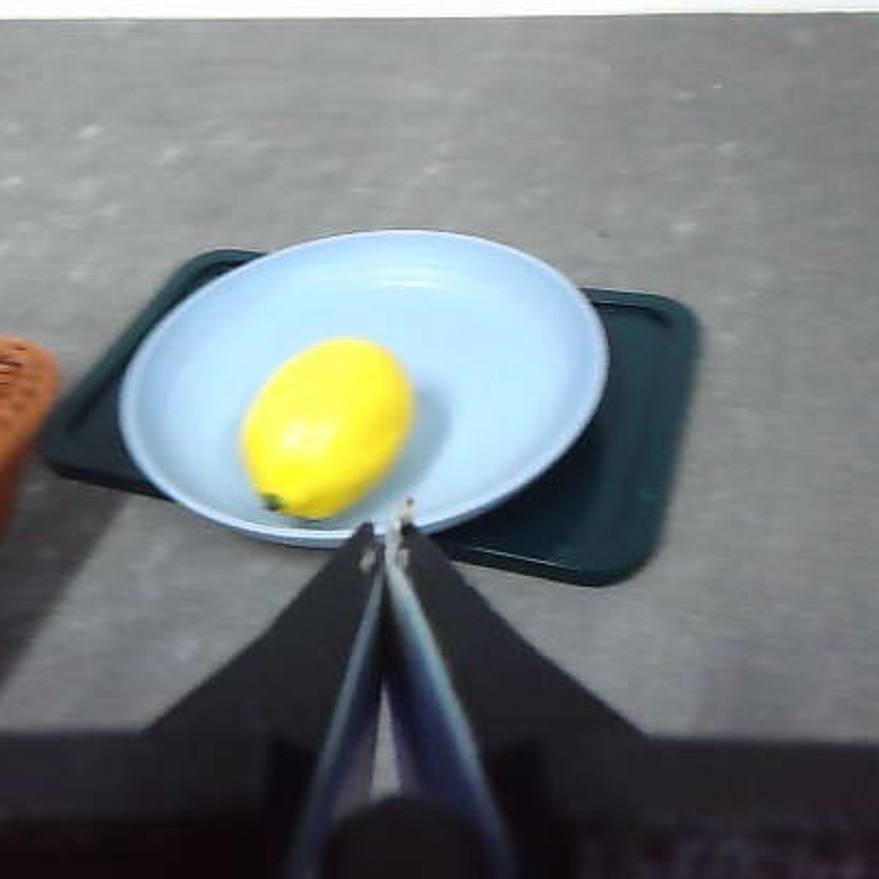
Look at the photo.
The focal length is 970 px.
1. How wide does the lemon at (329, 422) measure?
72mm or so.
